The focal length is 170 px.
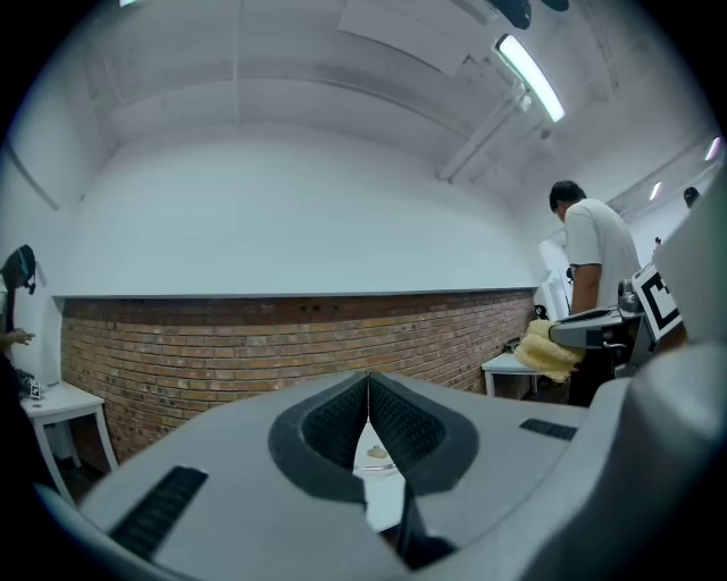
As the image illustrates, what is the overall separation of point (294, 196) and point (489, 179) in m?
2.897

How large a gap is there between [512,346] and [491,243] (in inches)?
45.92

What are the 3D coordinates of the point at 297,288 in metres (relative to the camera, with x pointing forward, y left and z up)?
(0.826, 0.344, -0.005)

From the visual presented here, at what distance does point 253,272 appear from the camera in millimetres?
767

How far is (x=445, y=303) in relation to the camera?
133.6 cm

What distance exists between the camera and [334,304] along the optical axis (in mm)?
1012

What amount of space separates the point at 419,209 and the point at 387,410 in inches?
61.09

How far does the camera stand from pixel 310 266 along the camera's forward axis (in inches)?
34.82

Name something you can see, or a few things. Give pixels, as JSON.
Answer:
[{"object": "lid", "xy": [378, 454]}]

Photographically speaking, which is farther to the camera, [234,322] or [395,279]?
[395,279]

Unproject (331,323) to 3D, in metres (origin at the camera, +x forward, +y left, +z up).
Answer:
(0.971, 0.200, -0.210)

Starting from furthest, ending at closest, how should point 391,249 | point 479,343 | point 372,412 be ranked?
point 479,343
point 391,249
point 372,412

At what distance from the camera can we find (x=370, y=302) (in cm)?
110.1

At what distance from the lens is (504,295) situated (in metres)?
1.755

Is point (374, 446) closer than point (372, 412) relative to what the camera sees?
No

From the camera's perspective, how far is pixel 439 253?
4.204 feet

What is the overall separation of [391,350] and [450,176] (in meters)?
2.053

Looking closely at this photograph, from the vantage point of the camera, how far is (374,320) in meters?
1.073
